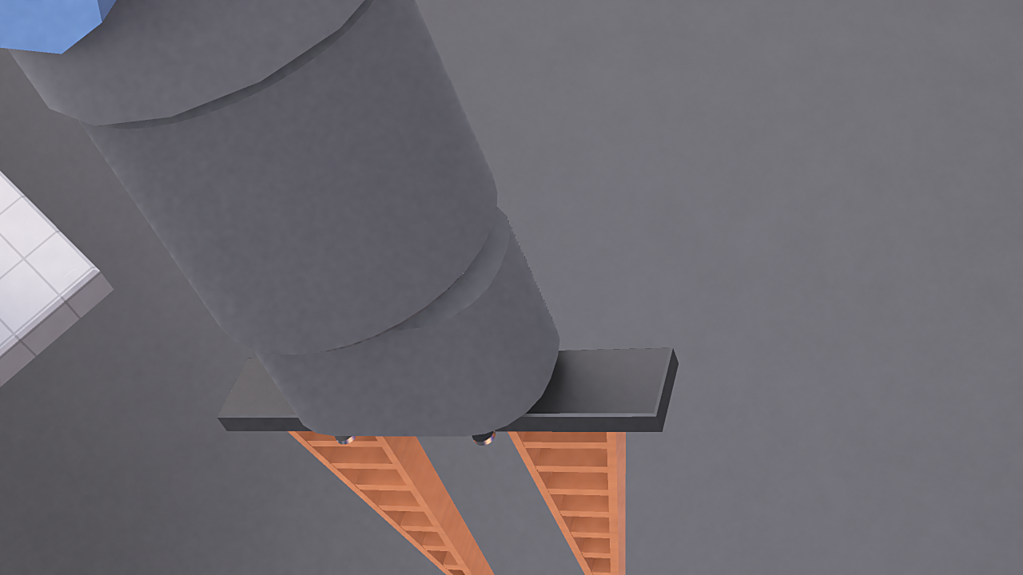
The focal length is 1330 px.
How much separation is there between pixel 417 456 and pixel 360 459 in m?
0.01

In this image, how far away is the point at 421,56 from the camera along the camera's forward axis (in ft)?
0.77

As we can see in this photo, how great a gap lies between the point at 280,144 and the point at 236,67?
0.02m

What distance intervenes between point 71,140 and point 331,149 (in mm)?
1570

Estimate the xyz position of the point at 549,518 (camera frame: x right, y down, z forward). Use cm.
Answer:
(4.3, 26.1, 150.0)

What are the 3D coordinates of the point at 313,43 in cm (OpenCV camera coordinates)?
(-3.1, -3.8, 20.8)

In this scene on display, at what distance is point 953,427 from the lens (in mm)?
1537

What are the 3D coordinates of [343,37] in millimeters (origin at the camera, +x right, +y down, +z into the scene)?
(-27, -40, 214)

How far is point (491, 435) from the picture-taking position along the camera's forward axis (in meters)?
0.28

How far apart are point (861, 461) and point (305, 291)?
1.37 m

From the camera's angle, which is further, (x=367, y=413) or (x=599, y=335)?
(x=599, y=335)

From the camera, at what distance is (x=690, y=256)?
5.317ft

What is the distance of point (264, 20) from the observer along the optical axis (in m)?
0.20

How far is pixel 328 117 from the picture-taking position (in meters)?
0.22

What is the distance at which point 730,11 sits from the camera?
1.75 meters

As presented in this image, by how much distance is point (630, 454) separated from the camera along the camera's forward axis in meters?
1.53

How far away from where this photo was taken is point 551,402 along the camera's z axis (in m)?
0.28

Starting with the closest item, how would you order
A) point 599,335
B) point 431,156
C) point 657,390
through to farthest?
1. point 431,156
2. point 657,390
3. point 599,335

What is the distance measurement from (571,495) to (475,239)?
90 millimetres

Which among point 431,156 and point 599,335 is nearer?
point 431,156

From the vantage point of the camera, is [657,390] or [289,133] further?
[657,390]

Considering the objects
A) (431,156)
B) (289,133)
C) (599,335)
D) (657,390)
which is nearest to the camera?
(289,133)

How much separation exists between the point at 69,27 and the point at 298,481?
1368 mm
